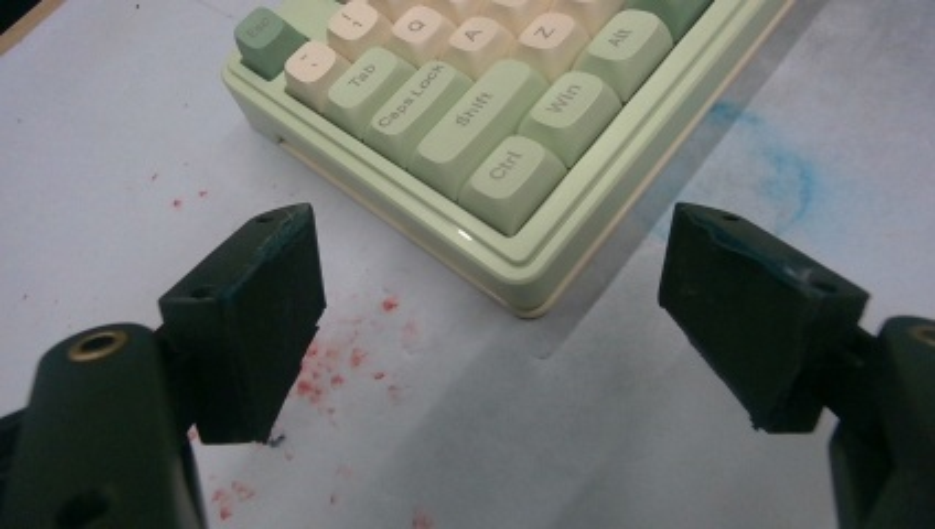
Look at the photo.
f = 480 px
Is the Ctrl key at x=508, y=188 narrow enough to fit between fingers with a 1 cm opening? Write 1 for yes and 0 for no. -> 0
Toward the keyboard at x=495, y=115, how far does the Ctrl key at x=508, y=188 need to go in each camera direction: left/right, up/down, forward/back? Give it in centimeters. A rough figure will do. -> Left: 0 cm / up: 2 cm / forward: 1 cm.
